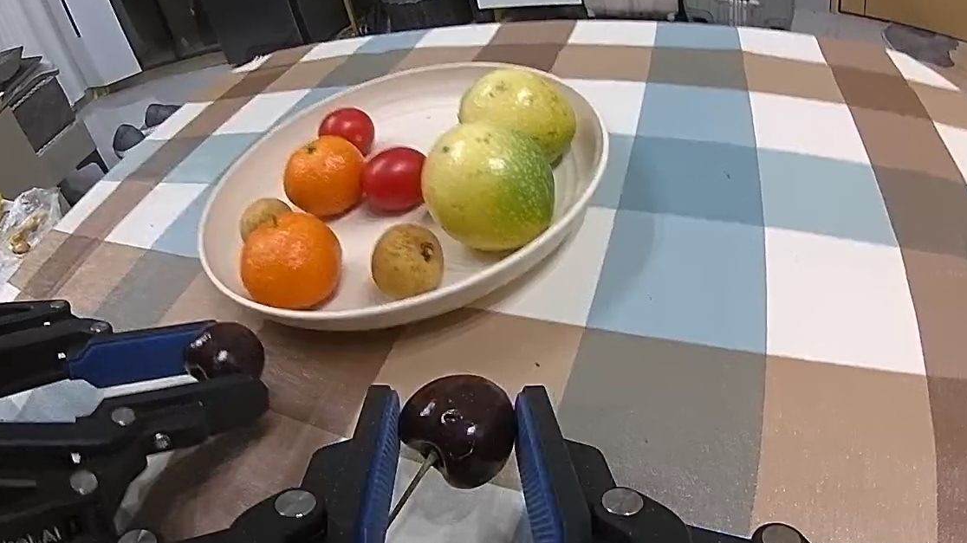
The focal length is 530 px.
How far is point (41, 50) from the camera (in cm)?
242.6
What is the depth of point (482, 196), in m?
0.18
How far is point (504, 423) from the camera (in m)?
0.12
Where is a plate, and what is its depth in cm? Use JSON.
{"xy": [412, 107], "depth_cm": 31.4}
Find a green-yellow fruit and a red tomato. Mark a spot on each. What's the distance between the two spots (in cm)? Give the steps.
Green-yellow fruit: pixel (528, 104), depth ≈ 21.3 cm
Red tomato: pixel (393, 174), depth ≈ 23.1 cm
Difference across the image ≈ 6.4 cm
Depth difference = 23.1 − 21.3 = 1.8 cm
Straight-line distance = √(difference across the image² + depth difference²) = √(6.4² + 1.8²) = 6.6 cm
